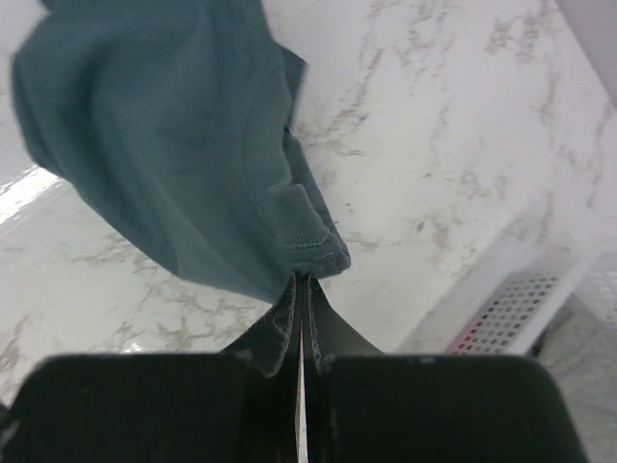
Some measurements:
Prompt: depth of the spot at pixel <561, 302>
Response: It's roughly 314 millimeters from the lens.

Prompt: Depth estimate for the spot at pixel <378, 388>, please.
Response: Roughly 32 millimeters.

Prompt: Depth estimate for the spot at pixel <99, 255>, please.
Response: Roughly 296 millimeters.

